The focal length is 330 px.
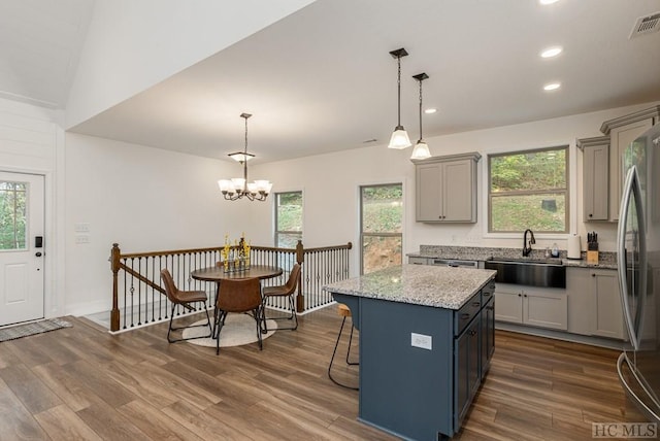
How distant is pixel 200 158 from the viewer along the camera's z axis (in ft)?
21.9

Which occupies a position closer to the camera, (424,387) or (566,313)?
(424,387)

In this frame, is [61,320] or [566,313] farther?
[61,320]

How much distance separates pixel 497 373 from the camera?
120 inches

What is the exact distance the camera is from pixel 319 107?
3.89 metres

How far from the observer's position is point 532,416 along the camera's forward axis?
7.84ft

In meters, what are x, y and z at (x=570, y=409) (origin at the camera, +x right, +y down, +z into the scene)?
(1.80, 1.42, 2.48)

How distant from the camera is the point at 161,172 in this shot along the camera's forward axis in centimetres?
604

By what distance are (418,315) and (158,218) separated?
5381 mm

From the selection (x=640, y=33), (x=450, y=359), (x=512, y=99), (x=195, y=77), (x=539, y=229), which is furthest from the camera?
(x=539, y=229)

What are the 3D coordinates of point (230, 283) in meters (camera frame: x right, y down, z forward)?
(-1.11, 0.71, 3.71)

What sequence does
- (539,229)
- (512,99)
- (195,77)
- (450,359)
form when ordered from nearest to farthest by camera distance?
(450,359), (195,77), (512,99), (539,229)

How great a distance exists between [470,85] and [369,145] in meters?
2.67

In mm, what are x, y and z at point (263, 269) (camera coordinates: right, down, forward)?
(-925, 681, 4605)

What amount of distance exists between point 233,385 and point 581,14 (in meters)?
3.79

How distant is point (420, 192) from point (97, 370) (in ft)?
14.7

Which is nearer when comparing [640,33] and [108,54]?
[640,33]

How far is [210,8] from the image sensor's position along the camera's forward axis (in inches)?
105

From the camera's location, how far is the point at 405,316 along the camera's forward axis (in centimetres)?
215

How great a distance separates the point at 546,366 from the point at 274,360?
8.74ft

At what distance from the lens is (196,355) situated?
3488 millimetres

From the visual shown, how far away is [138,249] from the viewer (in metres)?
5.72

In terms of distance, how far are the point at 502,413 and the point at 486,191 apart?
126 inches
